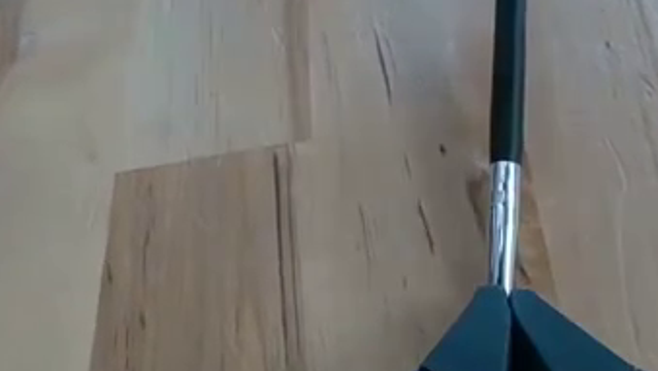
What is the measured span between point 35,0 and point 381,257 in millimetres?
120

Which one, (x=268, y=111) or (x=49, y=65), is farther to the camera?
(x=49, y=65)

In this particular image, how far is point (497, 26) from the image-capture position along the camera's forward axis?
134mm

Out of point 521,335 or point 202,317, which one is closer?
point 521,335

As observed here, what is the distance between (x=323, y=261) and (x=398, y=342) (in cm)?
2.2

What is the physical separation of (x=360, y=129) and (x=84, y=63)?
0.238ft

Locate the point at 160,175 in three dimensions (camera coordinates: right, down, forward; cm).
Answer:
(-3.5, -0.2, 14.4)

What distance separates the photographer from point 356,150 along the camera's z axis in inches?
5.27

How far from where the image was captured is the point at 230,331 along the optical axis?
12.2 cm

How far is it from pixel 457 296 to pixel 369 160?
0.114 ft

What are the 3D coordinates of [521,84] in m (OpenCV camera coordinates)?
(0.040, -0.021, 0.126)

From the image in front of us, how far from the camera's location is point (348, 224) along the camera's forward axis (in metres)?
0.13

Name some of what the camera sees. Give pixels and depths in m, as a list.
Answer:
- thin brush (507, 51): 0.130 m

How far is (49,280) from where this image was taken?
138mm

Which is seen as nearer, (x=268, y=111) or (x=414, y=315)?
(x=414, y=315)

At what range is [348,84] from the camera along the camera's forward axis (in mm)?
142

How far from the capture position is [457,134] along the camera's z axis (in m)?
0.13

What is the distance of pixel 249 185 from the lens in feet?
0.45
